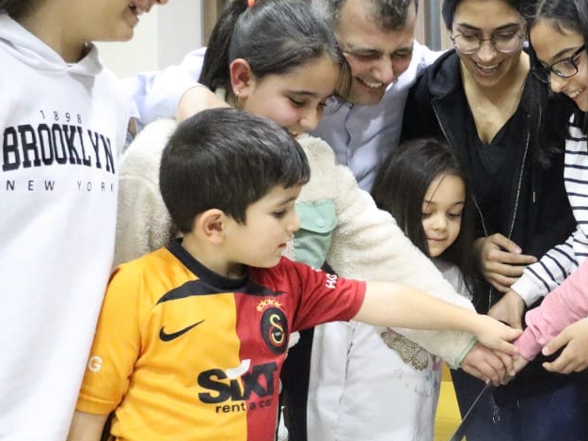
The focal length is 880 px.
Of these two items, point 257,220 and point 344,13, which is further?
point 344,13

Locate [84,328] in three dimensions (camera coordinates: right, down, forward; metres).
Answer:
(-0.31, 0.16, 1.40)

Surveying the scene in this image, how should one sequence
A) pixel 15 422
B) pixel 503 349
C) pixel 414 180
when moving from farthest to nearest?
pixel 414 180, pixel 503 349, pixel 15 422

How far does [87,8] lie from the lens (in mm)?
1403

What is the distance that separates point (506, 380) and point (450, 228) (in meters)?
0.45

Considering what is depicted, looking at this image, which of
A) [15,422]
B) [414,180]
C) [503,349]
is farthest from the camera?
[414,180]

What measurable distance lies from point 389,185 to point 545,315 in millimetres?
562

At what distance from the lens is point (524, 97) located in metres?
2.03

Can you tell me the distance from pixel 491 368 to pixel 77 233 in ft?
2.87

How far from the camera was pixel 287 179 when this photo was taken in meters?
1.50

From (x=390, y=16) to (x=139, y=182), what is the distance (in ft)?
2.44

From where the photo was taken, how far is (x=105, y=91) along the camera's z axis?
5.10 ft

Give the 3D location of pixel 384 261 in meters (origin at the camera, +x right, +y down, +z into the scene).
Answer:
(0.20, 0.09, 1.93)

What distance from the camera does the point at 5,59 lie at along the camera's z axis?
4.42 feet

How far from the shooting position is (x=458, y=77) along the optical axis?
2.18 m

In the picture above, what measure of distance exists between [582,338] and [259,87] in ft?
2.74

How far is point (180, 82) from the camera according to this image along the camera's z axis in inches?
83.1

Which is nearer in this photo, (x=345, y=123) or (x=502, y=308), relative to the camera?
(x=502, y=308)

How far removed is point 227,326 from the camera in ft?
4.85

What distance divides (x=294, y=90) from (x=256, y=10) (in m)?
0.20

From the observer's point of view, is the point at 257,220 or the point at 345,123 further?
the point at 345,123

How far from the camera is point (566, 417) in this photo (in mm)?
1935

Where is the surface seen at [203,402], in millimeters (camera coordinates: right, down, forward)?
(-139, 292, 1454)
